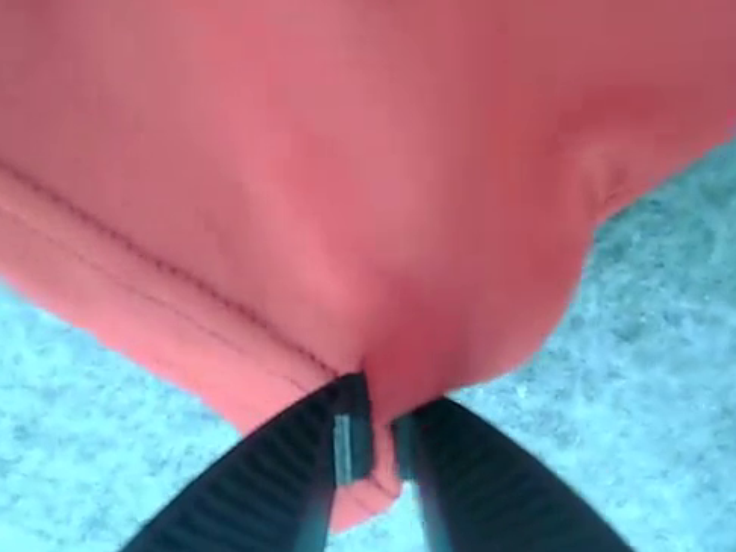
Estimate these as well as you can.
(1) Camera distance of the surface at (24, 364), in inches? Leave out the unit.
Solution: 5.1
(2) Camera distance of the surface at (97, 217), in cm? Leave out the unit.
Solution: 11.2
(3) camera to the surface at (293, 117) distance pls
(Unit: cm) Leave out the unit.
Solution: 11.1
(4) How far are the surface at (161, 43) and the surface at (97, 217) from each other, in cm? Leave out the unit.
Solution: 2.9
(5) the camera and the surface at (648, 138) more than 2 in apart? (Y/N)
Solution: Y
